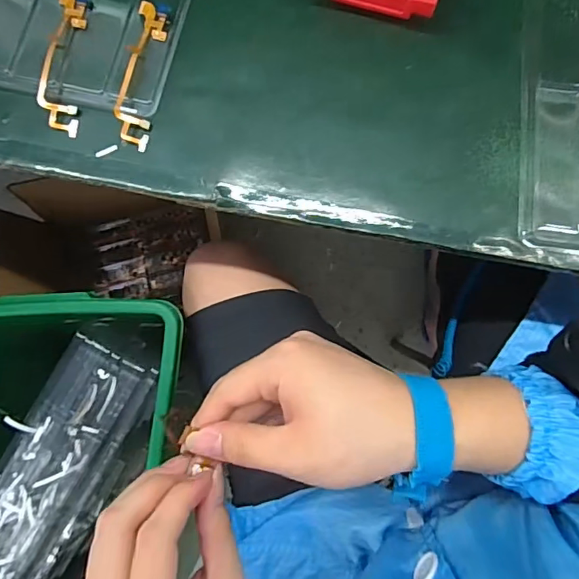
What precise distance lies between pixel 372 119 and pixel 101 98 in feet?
0.742

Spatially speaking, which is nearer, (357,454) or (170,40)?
(357,454)

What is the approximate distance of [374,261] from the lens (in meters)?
1.072

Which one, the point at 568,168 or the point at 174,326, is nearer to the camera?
the point at 568,168

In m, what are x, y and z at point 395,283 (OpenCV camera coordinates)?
(0.242, -0.020, 1.067)

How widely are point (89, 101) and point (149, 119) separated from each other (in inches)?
2.14

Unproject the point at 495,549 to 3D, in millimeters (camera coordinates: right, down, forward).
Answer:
(123, 150, 301)

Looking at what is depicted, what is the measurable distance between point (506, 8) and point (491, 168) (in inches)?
5.98

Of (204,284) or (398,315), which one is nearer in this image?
(204,284)

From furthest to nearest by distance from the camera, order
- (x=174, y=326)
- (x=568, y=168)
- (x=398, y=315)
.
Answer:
(x=398, y=315), (x=174, y=326), (x=568, y=168)

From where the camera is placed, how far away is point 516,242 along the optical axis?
1.175ft

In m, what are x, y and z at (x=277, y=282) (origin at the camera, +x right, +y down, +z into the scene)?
(-0.012, -0.011, 0.548)

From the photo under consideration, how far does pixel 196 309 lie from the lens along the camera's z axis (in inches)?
21.28

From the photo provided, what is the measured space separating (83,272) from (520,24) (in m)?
0.868

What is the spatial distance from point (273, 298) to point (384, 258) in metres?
0.576

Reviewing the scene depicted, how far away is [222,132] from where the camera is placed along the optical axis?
37.9cm

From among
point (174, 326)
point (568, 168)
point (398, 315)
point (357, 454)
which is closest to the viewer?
point (357, 454)

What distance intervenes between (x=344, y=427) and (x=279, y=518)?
0.255 meters

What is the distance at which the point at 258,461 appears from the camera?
0.255m

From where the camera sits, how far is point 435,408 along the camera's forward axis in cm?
25.5

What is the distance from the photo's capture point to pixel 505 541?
0.993ft

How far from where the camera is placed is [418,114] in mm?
371

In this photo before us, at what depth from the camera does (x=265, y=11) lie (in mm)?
383
